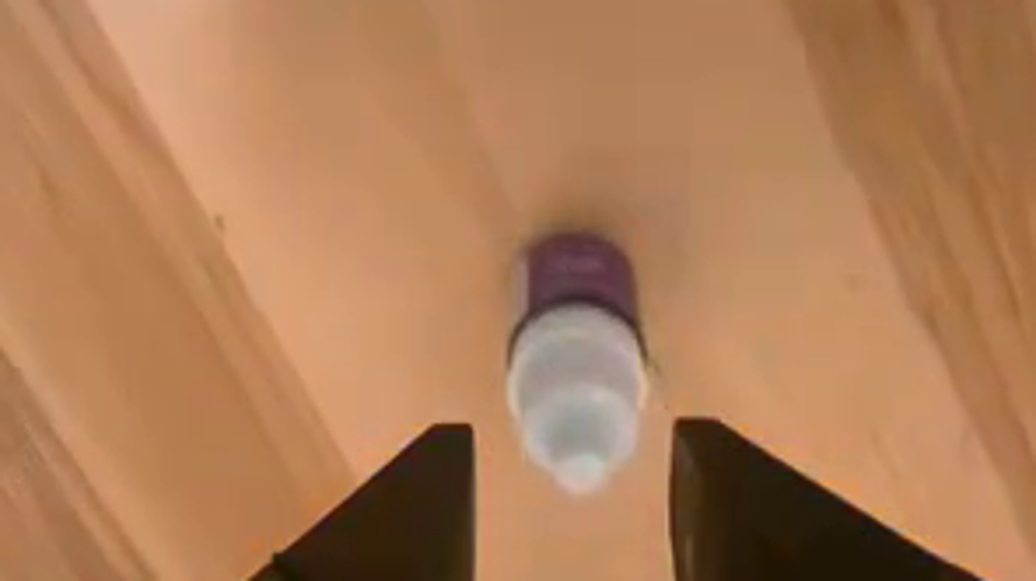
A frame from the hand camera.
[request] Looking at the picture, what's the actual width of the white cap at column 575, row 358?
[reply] It measures about 1.6 centimeters.
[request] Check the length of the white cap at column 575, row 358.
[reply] About 2.4 centimeters.
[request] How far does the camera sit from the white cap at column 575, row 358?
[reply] Estimated at 14.1 centimeters.
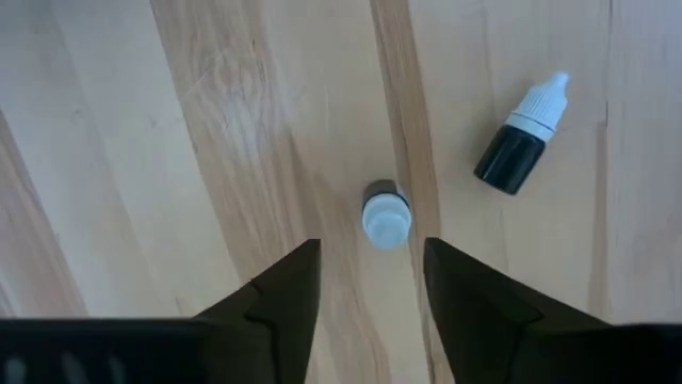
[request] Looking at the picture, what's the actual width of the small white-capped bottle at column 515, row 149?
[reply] It measures about 1.7 centimeters.
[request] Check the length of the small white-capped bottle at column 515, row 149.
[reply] About 5.0 centimeters.
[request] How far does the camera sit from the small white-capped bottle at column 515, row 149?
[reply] Estimated at 13.3 centimeters.
